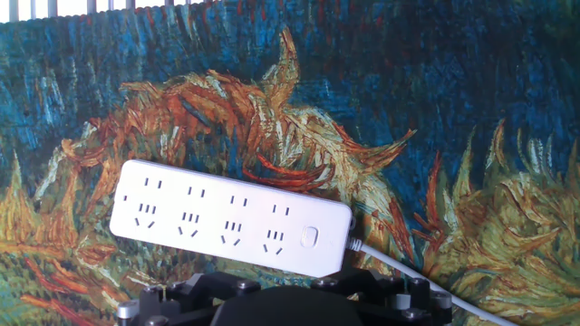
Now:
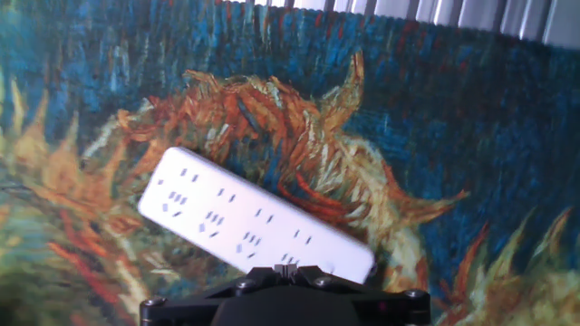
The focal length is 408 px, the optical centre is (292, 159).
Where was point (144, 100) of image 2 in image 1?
[85, 123]
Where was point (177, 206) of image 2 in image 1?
[149, 216]
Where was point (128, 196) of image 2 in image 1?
[94, 225]
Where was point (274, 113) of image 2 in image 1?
[220, 104]
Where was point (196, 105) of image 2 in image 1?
[140, 116]
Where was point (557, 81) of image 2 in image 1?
[462, 13]
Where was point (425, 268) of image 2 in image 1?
[397, 207]
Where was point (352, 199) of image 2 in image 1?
[316, 164]
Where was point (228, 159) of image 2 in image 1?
[187, 160]
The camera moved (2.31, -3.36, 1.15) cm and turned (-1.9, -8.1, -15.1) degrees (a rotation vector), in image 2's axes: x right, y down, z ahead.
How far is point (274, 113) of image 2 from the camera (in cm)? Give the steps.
Match in image 1: (220, 104)
Lens distortion: small
Without the rotation = (220, 104) rotated by (1.9, 8.1, 15.1) degrees = (296, 82)
Parallax in y = 82 - 113 = -31 px
Pixels from centre = 82 - 159 = -77 px
Depth = (focal length * move down - pixels from centre * move ahead) / parallax = (408 * (-3.36) - (-77) * 1.15) / (-31) = (-1370.88 - (-88.55)) / (-31) = -1282.33 / (-31) = 41.4 cm
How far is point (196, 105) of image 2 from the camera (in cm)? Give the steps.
Match in image 1: (140, 116)
Lens distortion: small
Without the rotation = (140, 116) rotated by (1.9, 8.1, 15.1) degrees = (219, 75)
Parallax in y = 75 - 105 = -30 px
Pixels from centre = 75 - 159 = -84 px
Depth = (focal length * move down - pixels from centre * move ahead) / parallax = (408 * (-3.36) - (-84) * 1.15) / (-30) = (-1370.88 - (-96.6)) / (-30) = -1274.28 / (-30) = 42.5 cm
